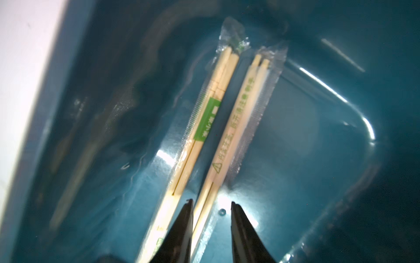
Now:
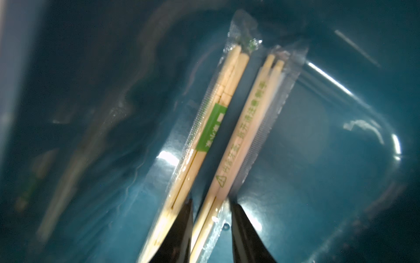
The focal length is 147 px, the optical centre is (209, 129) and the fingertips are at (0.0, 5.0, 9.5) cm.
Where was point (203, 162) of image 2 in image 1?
[201, 151]
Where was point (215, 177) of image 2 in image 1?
[211, 164]
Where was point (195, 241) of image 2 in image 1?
[195, 225]
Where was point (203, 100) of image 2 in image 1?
[199, 94]
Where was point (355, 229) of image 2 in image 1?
[338, 210]
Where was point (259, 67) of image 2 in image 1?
[248, 66]
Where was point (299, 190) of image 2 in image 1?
[288, 176]
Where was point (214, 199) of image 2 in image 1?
[212, 184]
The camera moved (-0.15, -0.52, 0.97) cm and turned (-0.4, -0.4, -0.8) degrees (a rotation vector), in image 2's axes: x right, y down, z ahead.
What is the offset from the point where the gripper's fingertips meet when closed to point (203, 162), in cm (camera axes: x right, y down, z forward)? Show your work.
Same point in image 1: (201, 151)
Lens distortion: small
Without the rotation = (201, 151) rotated by (0.4, 0.4, 0.8) degrees = (202, 150)
Shift in y = 150 − 162 = -12 px
Pixels from centre = 150 − 129 = 21 px
Depth = (focal length × move down − pixels from centre × move ahead) ÷ shift = (147 × (-0.52) − 21 × 0.97) ÷ (-12) = (-76.44 − 20.37) ÷ (-12) = -96.81 ÷ (-12) = 8.1 cm
Right of the camera = (x − centre x) × depth ÷ focal length = (203 − 209) × 8.1 ÷ 147 = -0.3 cm
Down from the camera = (y − centre y) × depth ÷ focal length = (162 − 129) × 8.1 ÷ 147 = 1.8 cm
Offset = (right, down, depth) − fingertips = (-0.3, 1.8, 8.1) − (0.0, 5.0, 9.5) = (-0.3, -3.2, -1.4) cm
Between the fingers? no
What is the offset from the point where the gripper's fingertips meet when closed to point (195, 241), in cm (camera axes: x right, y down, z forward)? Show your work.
Same point in image 1: (195, 225)
Lens distortion: small, but non-square pixels can throw off triangulation
Depth ≈ 9.6 cm
Right of the camera ≈ -0.9 cm
Down from the camera ≈ 6.8 cm
Offset = (right, down, depth) − fingertips = (-0.9, 6.8, 9.6) − (0.0, 5.0, 9.5) = (-0.9, 1.8, 0.1) cm
Between the fingers? maybe
